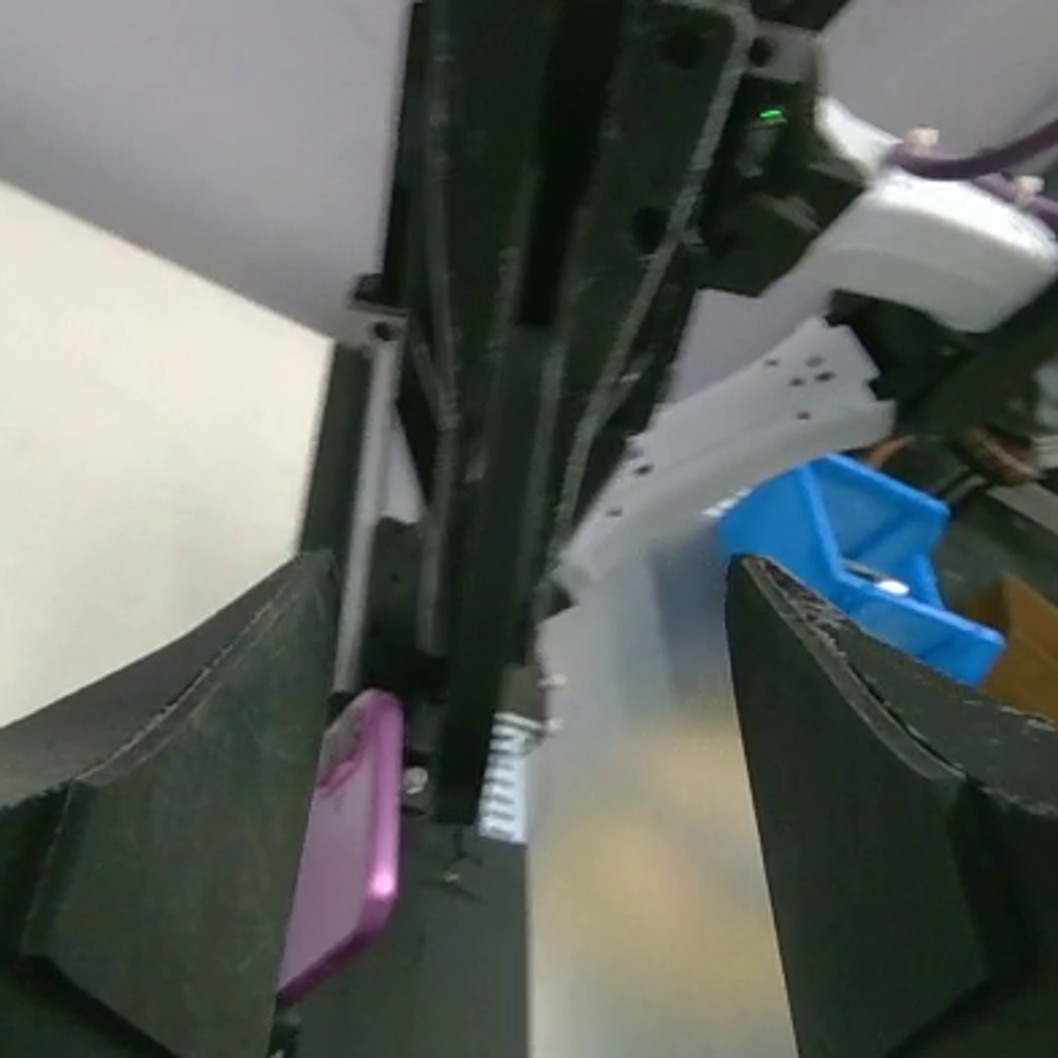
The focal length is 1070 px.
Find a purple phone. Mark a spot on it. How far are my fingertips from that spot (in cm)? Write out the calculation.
Where the fingertips would meet: at (530, 574), depth ~ 14.9 cm
Purple phone: at (347, 888), depth ~ 28.0 cm
Ahead = object depth - fingertip depth = 28.0 - 14.9 = 13.1 cm
Right of the fingertips ~ -5.0 cm
Down from the fingertips ~ 9.8 cm
Total distance = sqrt(ahead**2 + right**2 + down**2) = sqrt(13.1**2 + (-5.0)**2 + 9.8**2) = 17.1 cm
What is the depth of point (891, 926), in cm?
7.7
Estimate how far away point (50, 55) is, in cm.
69.2
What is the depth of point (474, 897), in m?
0.578
